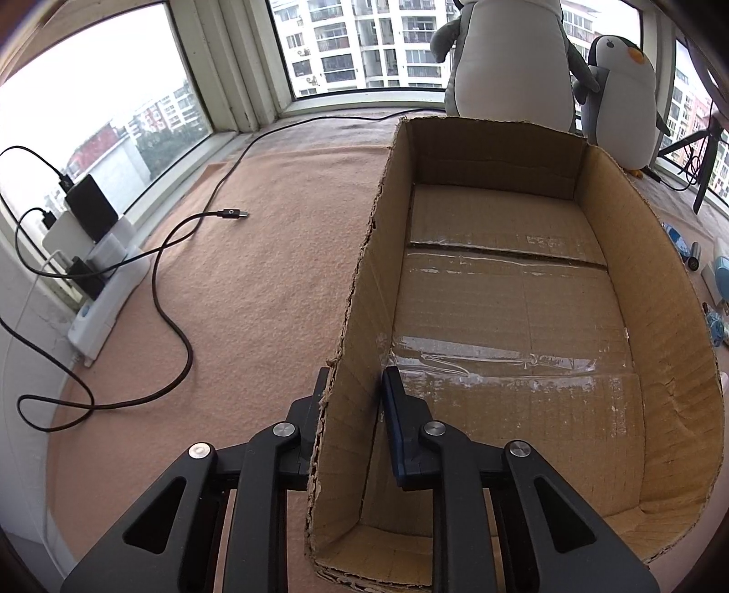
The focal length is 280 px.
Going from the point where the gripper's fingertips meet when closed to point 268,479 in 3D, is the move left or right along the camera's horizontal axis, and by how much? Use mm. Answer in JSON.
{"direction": "left", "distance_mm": 22}

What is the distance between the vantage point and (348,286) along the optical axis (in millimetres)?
175

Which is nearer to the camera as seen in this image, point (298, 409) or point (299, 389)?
point (298, 409)

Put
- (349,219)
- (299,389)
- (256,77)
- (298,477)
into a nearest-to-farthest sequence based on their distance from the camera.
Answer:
(298,477) < (299,389) < (349,219) < (256,77)

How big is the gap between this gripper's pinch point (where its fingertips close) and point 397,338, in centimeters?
3.0

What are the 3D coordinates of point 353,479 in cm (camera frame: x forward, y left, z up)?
(8.9, 0.2, -6.5)

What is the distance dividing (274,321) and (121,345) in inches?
6.11

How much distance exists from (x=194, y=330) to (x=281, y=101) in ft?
1.462

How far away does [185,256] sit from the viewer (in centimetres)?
22.7

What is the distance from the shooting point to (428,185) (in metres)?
0.217

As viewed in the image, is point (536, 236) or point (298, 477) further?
point (536, 236)

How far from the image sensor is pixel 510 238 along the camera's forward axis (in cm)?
17.2

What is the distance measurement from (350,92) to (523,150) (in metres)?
0.362

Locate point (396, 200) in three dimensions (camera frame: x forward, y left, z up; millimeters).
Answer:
(152, -21, 59)

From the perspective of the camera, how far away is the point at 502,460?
6.4 cm

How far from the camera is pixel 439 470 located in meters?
0.065

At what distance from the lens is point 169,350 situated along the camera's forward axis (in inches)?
6.60

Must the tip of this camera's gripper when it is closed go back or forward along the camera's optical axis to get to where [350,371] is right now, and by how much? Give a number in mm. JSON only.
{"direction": "back", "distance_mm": 45}

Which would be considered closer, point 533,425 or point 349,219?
point 533,425

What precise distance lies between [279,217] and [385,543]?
240 millimetres

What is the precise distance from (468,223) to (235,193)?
242mm

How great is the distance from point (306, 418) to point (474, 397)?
81mm

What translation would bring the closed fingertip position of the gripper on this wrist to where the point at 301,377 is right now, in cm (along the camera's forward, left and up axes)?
(1.5, 3.0, -0.5)

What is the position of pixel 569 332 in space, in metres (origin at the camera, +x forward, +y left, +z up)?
(0.128, -0.121, -0.017)

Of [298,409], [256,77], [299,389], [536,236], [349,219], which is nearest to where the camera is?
[298,409]

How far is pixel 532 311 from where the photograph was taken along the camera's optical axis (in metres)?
0.140

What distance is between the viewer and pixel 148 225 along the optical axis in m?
0.275
